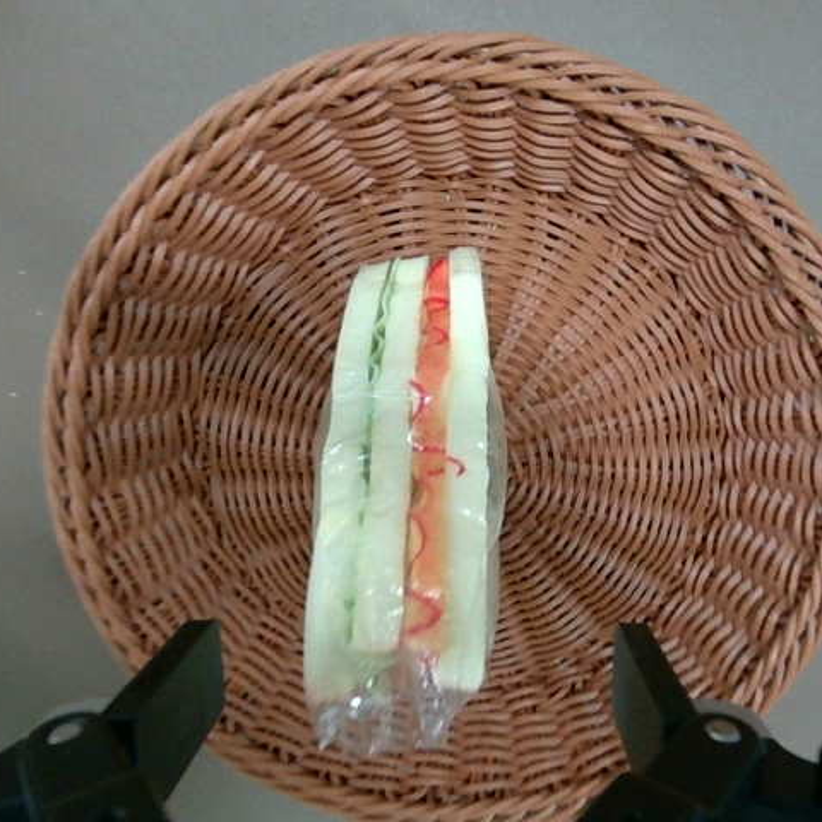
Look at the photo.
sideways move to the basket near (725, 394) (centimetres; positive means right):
12
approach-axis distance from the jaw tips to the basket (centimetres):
11
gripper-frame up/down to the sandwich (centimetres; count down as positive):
-2
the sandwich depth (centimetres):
18
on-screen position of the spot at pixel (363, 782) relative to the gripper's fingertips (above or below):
below
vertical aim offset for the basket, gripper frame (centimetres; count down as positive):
-4
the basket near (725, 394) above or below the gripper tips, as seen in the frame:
above
